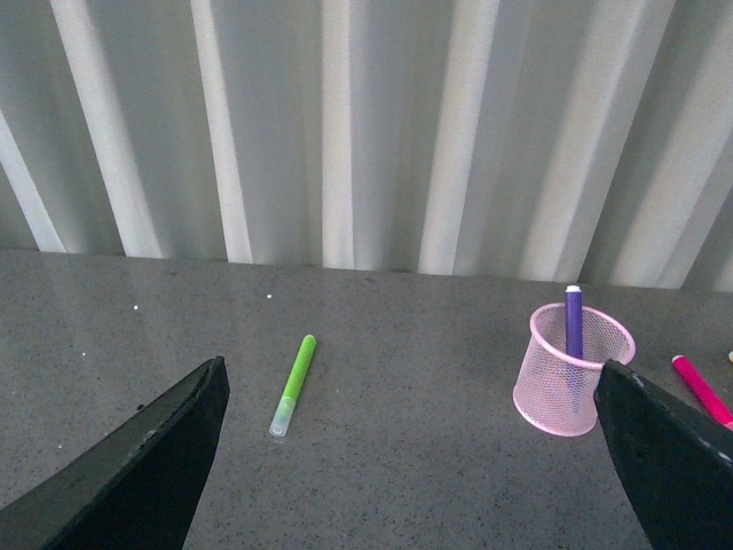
Am I to the right of the green marker, meaning I should slide left?
A) Yes
B) No
Answer: A
Estimate how far from the lens the green marker is.
A) 11 cm
B) 43 cm
C) 83 cm
D) 22 cm
Answer: B
Tell me whether the green marker is above or below the gripper axis in the wrist view, and how far.
A) 25 cm down
B) 25 cm up
Answer: A
